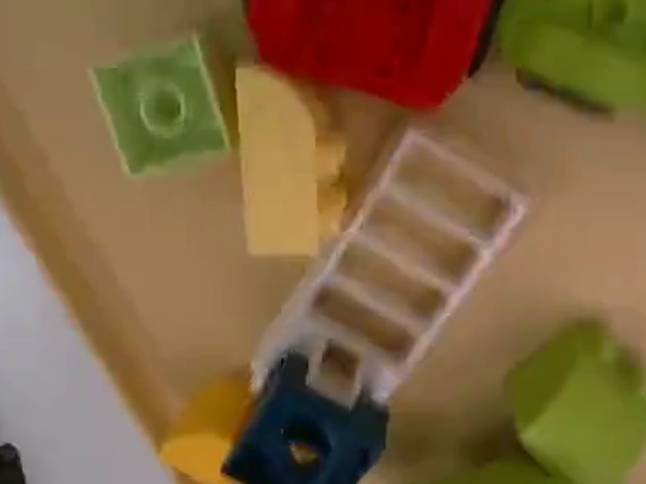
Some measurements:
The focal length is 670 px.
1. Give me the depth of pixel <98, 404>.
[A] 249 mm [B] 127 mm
[A]
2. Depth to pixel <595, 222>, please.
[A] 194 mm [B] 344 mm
[A]
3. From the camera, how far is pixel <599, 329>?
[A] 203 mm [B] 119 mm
[A]
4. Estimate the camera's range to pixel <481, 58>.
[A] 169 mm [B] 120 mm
[A]
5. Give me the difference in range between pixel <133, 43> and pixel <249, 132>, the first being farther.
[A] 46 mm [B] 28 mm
[B]
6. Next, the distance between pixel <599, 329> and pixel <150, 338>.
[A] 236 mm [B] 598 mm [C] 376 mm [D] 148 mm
[D]
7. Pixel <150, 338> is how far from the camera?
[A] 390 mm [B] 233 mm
[B]
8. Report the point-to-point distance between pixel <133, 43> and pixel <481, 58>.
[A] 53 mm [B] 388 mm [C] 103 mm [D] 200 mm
[C]
